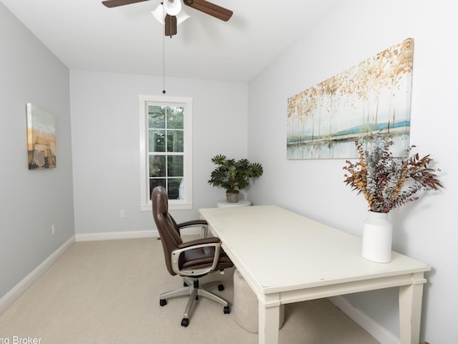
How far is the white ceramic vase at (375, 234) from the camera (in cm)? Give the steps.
Opposite edges: (378, 212), (376, 262)
Real size: about 26.5 cm
Size in pixels = sqrt((378 - 376)^2 + (262 - 212)^2) = 50 px
Focal length: about 230 px
Distance from the camera = focal length * real size / size in pixels = 230 * 26.5 / 50 = 121.9 cm
